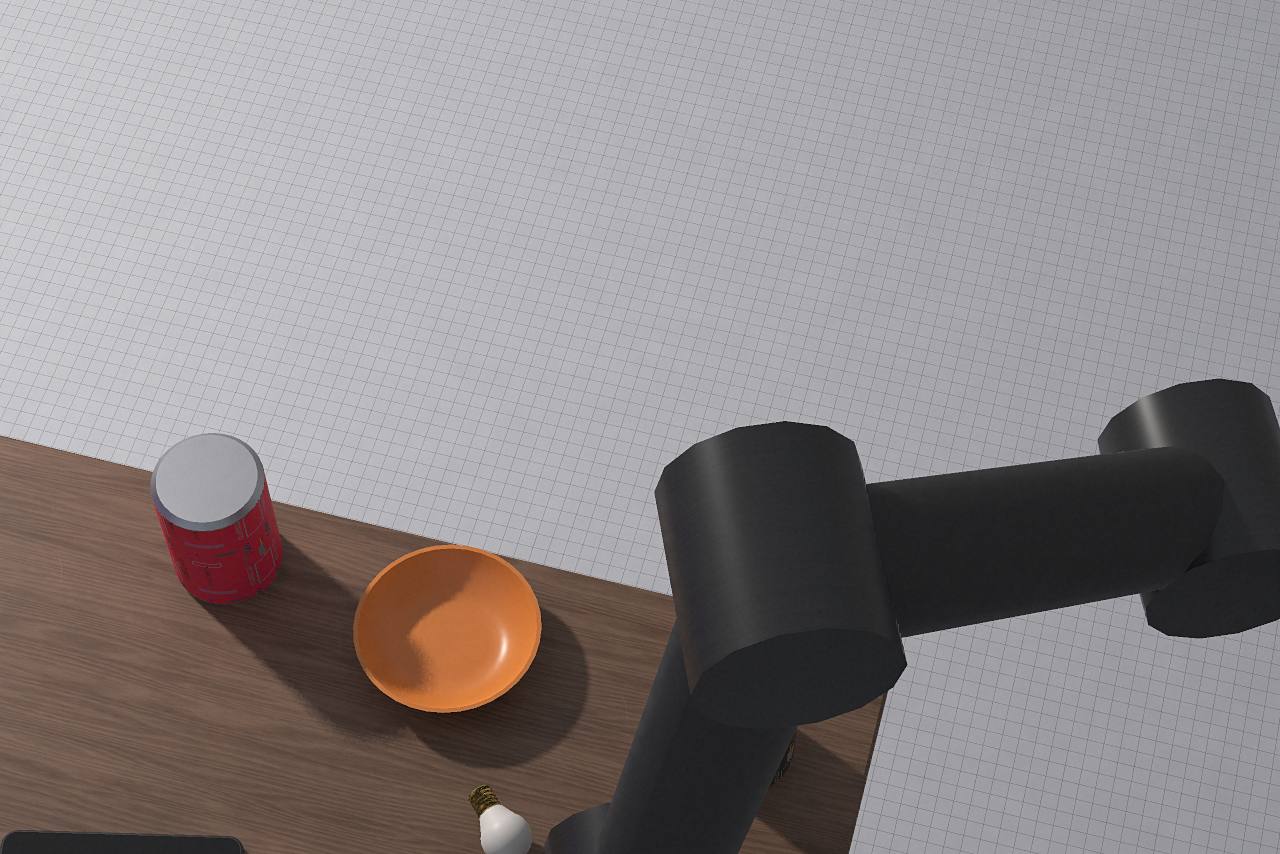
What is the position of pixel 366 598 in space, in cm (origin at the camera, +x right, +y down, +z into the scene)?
(-18.3, 11.4, 171.8)

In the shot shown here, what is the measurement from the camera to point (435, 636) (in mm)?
1729

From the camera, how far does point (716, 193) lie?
295.0 centimetres

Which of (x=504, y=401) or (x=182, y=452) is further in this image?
(x=504, y=401)

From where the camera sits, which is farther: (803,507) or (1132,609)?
(1132,609)

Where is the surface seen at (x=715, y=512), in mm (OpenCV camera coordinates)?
(34, 39, 1162)

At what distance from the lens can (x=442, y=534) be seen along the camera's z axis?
271.6cm

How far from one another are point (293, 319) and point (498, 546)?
372mm

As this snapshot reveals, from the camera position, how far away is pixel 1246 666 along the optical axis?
2.635 meters

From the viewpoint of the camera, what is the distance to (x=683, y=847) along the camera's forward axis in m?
1.357

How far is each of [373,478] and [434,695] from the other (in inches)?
41.99

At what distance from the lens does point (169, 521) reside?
5.444ft

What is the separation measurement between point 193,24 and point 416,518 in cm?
74.2

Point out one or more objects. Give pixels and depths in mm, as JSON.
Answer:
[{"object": "can", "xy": [217, 518], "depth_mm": 1655}]

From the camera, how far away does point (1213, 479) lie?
1.364m

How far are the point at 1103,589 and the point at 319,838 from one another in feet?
1.938

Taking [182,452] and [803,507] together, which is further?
[182,452]

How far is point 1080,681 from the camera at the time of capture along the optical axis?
2.626m
